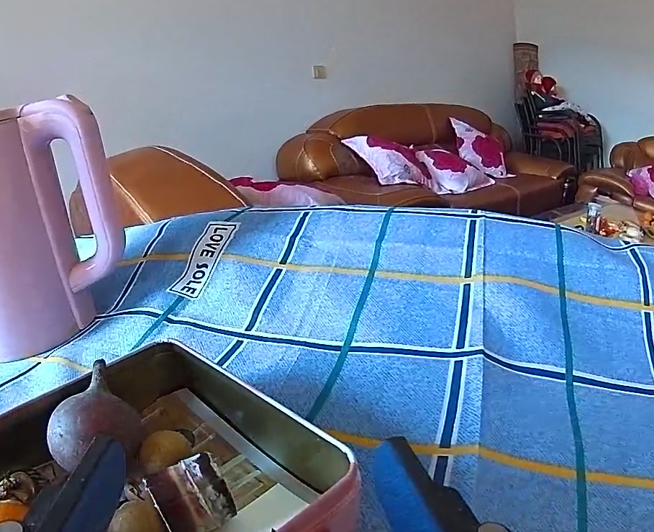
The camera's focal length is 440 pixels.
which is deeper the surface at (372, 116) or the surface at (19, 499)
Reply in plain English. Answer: Between the surface at (19, 499) and the surface at (372, 116), the one that lies farther from the camera is the surface at (372, 116).
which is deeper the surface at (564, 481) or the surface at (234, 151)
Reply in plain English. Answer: Between the surface at (234, 151) and the surface at (564, 481), the one that lies farther from the camera is the surface at (234, 151).
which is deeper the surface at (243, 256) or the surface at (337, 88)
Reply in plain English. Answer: Between the surface at (337, 88) and the surface at (243, 256), the one that lies farther from the camera is the surface at (337, 88).
